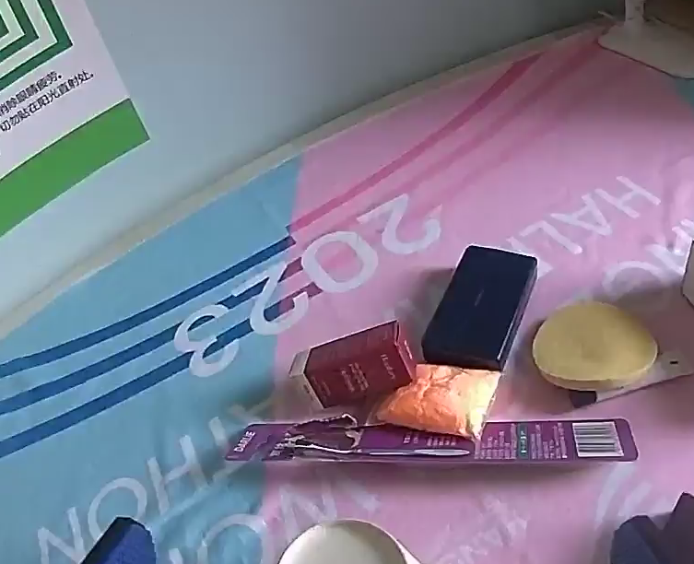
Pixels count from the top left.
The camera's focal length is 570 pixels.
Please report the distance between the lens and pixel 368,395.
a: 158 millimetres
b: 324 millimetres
b
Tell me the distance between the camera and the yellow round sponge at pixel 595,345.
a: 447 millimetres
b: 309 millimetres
b
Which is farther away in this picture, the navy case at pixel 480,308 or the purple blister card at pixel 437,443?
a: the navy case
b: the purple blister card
a
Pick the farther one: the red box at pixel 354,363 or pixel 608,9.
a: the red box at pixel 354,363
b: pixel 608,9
b
